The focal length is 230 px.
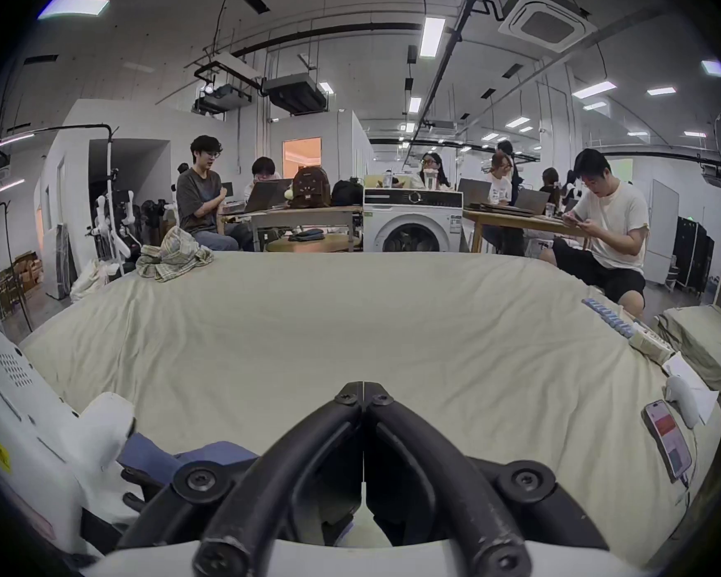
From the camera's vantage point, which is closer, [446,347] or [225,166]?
[446,347]

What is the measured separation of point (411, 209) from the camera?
1.260m

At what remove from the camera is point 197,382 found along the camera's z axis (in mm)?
285

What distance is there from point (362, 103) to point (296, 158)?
302.3cm

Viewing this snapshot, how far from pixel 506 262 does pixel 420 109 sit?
763.5cm

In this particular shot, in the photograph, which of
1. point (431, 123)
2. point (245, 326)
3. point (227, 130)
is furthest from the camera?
point (431, 123)

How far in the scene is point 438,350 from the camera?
1.211 feet

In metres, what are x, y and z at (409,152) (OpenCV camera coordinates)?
(1.627, -4.488, 6.797)

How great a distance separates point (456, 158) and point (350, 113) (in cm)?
387.5

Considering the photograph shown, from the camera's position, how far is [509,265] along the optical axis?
31.01 inches

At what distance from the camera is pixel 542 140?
4140 millimetres

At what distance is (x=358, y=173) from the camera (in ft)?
20.298

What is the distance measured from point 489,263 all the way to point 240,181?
20.587 ft

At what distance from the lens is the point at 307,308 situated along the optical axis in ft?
1.691

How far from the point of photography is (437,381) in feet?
1.005

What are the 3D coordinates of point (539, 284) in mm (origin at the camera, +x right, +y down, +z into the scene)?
(567, -8, 607)

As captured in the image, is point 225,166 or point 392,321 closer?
point 392,321

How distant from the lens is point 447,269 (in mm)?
750

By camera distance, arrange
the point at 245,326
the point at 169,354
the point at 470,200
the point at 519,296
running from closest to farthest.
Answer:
the point at 169,354, the point at 245,326, the point at 519,296, the point at 470,200

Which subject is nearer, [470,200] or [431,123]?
[470,200]

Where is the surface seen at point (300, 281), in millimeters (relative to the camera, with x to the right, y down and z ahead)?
(-177, -20, 674)

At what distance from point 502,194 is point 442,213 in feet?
3.732

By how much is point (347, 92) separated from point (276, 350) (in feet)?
27.249
